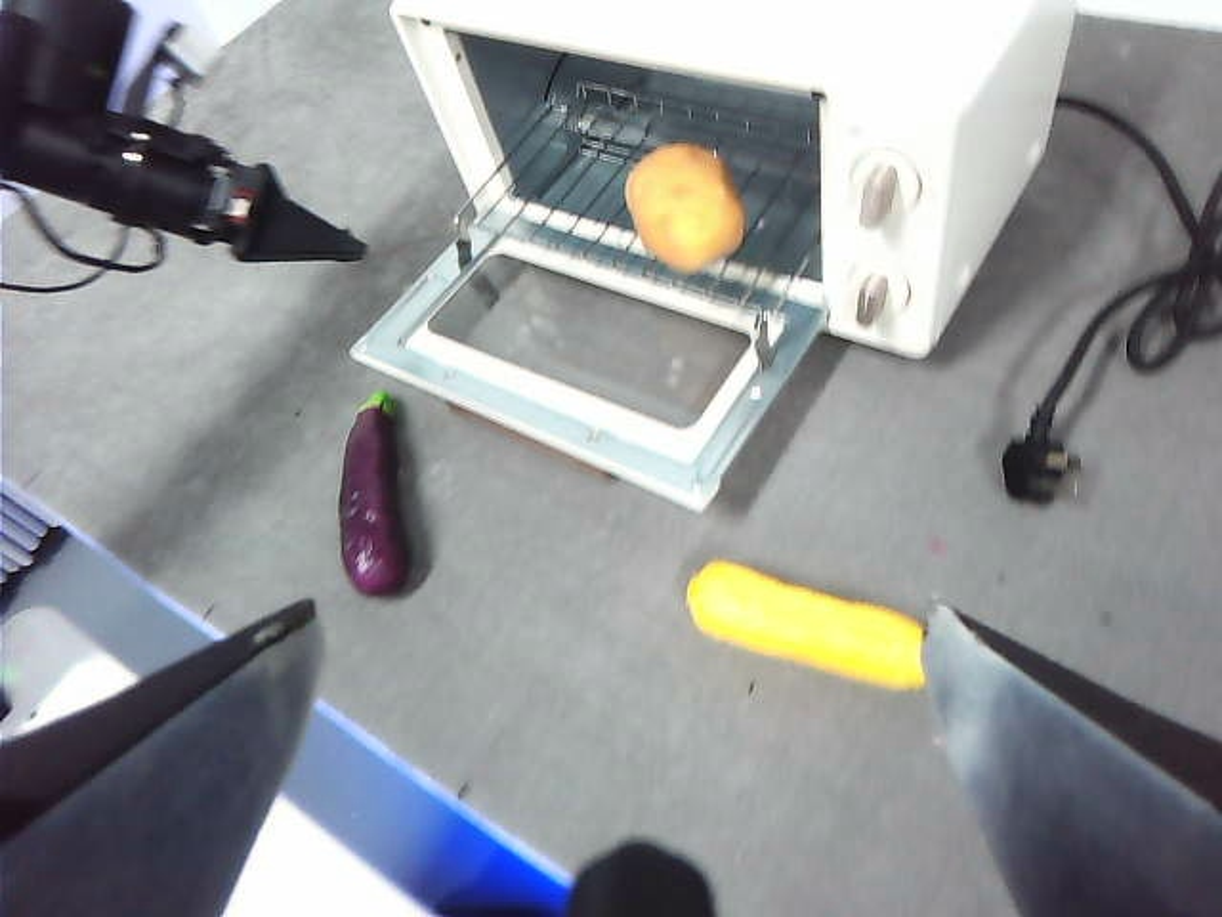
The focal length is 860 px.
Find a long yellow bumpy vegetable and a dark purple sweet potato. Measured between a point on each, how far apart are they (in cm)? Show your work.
Long yellow bumpy vegetable: pixel (804, 625), depth ≈ 43.7 cm
Dark purple sweet potato: pixel (373, 495), depth ≈ 53.7 cm
Gap in the image plane ≈ 25.6 cm
Depth gap = 53.7 - 43.7 = 10.0 cm
Straight-line distance = sqrt(gap in the image plane^2 + depth gap^2) = sqrt(25.6^2 + 10.0^2) = 27.5 cm
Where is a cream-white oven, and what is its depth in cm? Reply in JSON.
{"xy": [955, 117], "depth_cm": 38.5}
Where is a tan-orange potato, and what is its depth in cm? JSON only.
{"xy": [686, 207], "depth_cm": 48.4}
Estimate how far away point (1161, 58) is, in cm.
67.1
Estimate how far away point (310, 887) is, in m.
0.444
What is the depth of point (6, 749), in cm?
8.3
